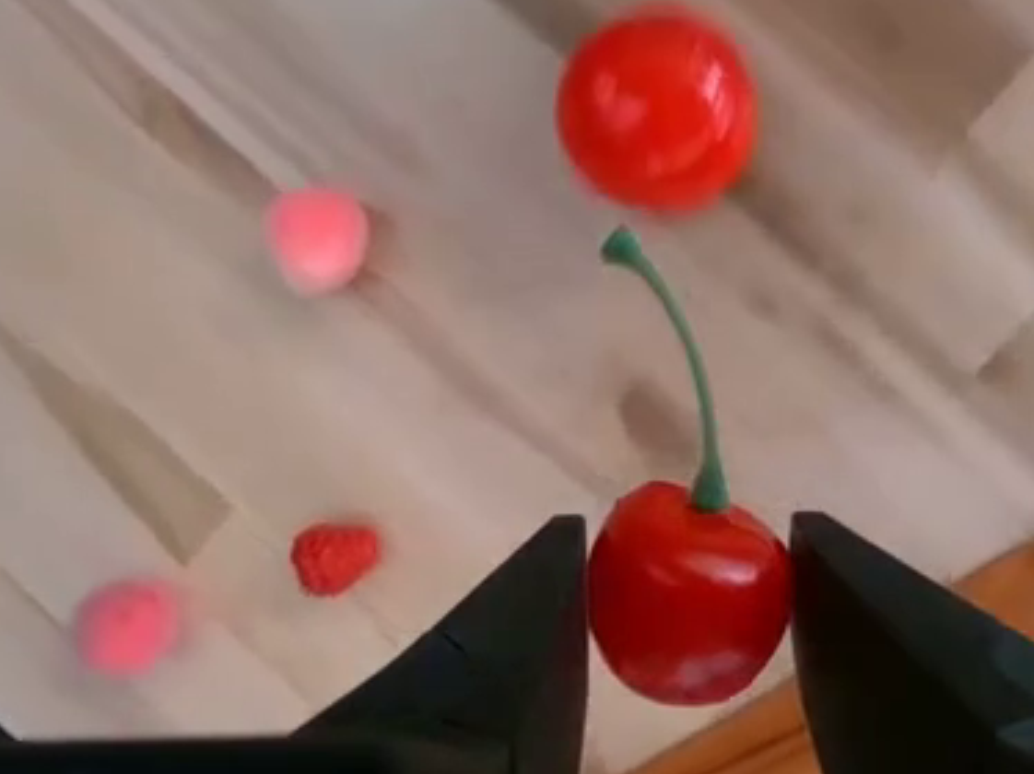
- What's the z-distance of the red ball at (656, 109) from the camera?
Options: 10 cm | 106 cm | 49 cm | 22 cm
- 22 cm
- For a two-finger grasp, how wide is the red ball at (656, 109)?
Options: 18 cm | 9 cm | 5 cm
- 5 cm
